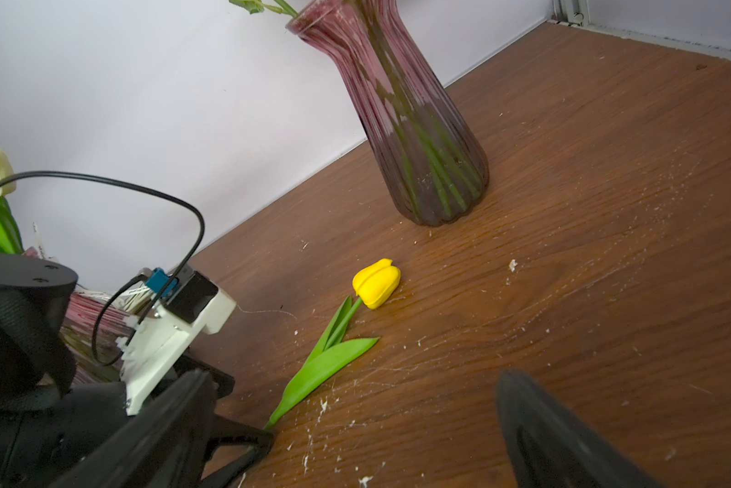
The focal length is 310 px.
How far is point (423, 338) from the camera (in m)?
0.249
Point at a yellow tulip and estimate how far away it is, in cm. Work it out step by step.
Location: (374, 283)
Edges: (359, 297), (395, 266)
Span in the image = sqrt((395 - 359)^2 + (297 - 266)^2) = 48 px
Physical span ≈ 4.3 cm
Distance from the camera = focal length * physical span / span in the image = 310 * 4.3 / 48 = 27.8 cm
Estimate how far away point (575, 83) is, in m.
0.346
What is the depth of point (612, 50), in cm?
34.7
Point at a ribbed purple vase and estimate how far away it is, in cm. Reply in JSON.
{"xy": [429, 153], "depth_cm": 27.2}
